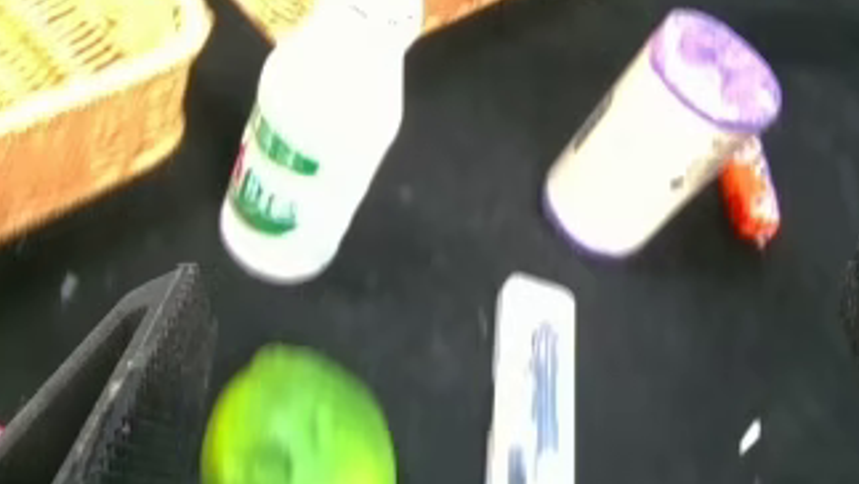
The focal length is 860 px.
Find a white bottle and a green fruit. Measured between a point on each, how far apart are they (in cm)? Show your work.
White bottle: at (328, 97), depth ≈ 28.4 cm
Green fruit: at (299, 456), depth ≈ 27.2 cm
Gap across the image ≈ 11.7 cm
Depth gap = 28.4 − 27.2 = 1.2 cm
Straight-line distance = √(gap across the image² + depth gap²) = √(11.7² + 1.2²) = 11.8 cm
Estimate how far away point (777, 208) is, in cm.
52.8
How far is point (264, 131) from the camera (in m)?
0.304
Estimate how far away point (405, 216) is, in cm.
41.3
